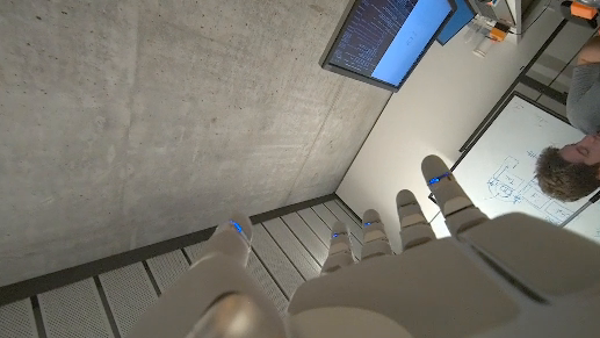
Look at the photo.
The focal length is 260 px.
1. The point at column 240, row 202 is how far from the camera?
About 180.7cm.
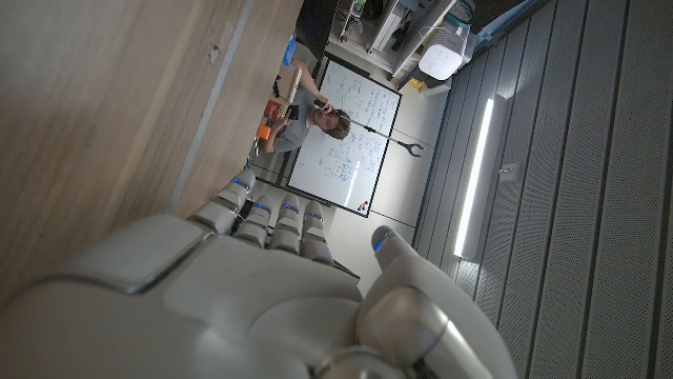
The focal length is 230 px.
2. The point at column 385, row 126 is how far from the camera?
About 230.0cm.
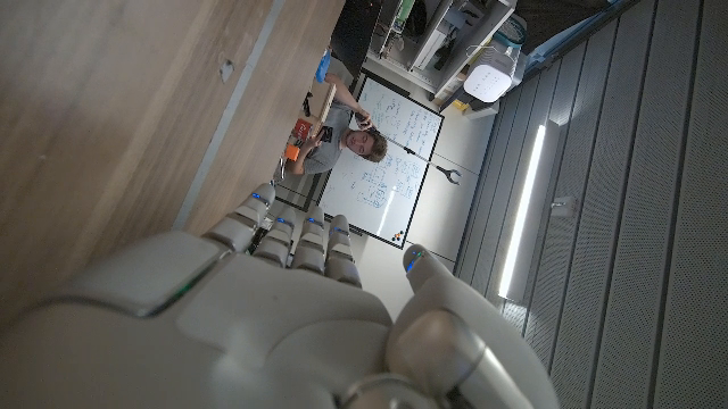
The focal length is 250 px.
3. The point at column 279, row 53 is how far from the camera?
About 28.3cm.
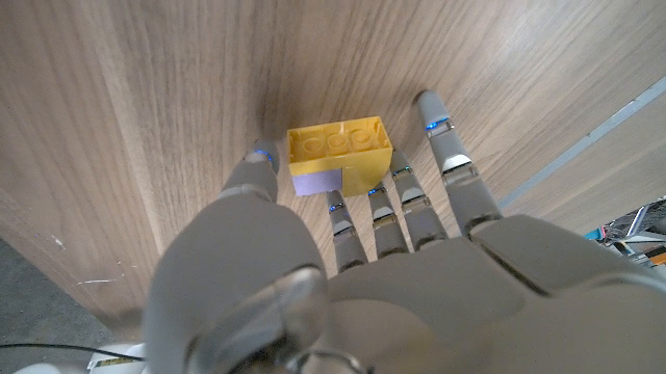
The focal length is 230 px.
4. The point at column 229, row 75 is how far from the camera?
About 12.5cm.
